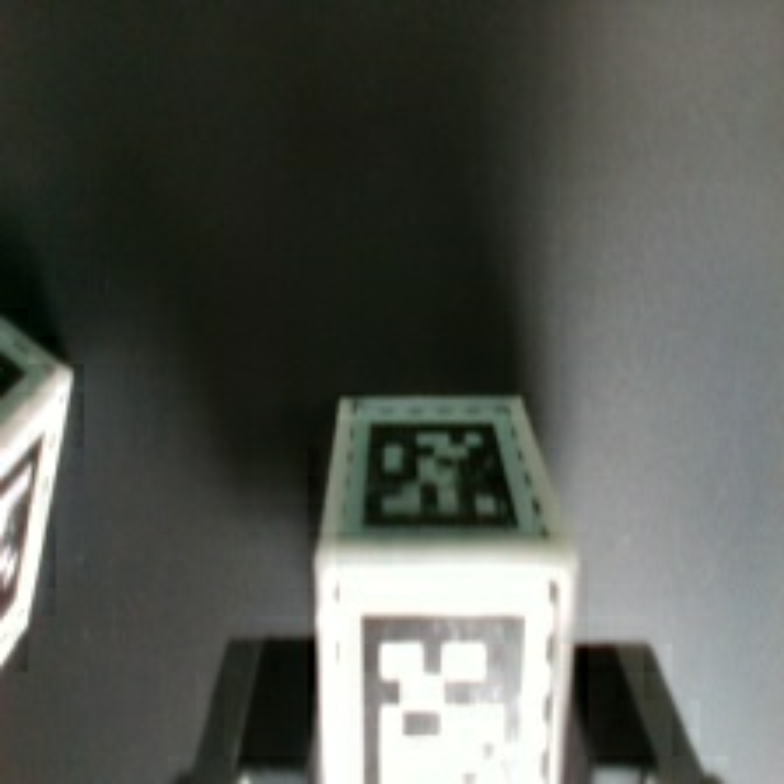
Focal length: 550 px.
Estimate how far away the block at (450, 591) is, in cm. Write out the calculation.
True size ~ 2.9 cm
Opposite edges: (316, 591), (572, 591)
Size in pixels = 572 - 316 = 256 px
Distance from the camera = focal length * true size / size in pixels = 550 * 2.9 / 256 = 6.2 cm
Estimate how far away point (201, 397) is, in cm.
9.1
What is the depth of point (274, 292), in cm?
8.8
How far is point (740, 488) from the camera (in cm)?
9.6
